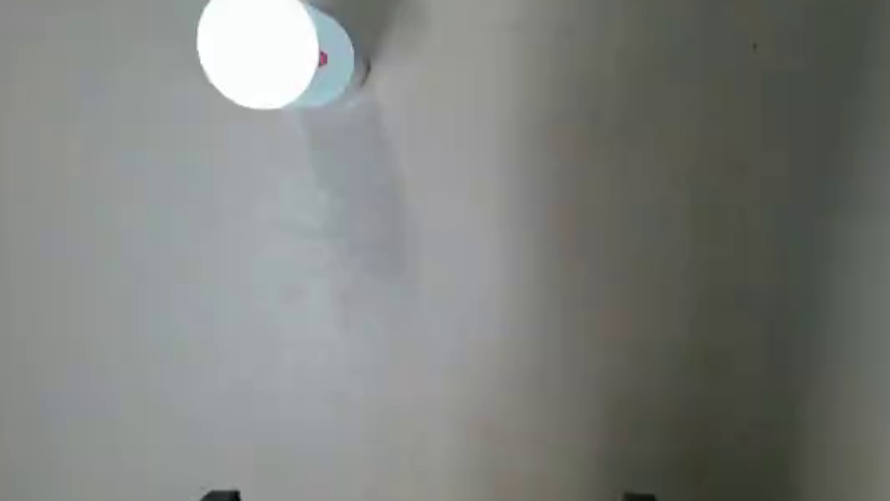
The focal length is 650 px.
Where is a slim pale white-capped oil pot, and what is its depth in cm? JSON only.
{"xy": [273, 47], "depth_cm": 31.3}
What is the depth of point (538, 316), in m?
0.543
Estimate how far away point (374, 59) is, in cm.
48.3
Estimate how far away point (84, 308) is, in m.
0.533
